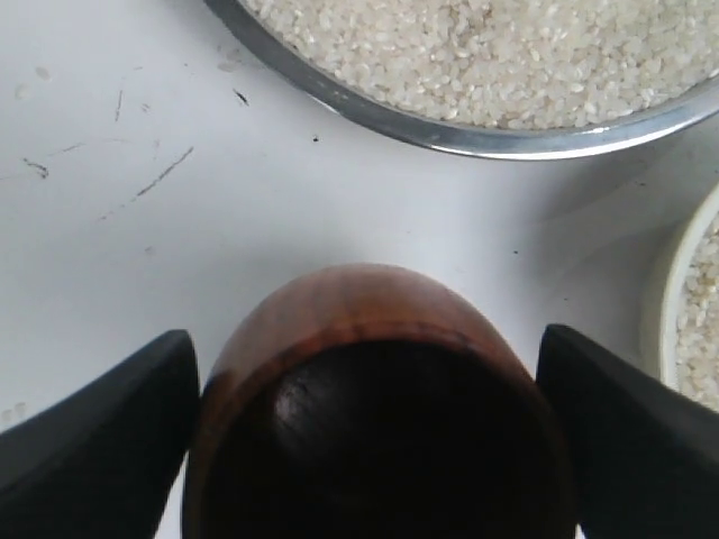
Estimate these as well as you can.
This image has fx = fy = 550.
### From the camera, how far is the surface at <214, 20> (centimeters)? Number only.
18.6

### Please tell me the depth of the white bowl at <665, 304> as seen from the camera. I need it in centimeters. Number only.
14.2

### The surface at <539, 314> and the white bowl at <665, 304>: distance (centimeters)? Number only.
5.2

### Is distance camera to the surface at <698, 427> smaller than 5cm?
no

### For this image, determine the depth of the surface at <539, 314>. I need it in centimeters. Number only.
19.1

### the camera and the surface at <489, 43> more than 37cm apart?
no

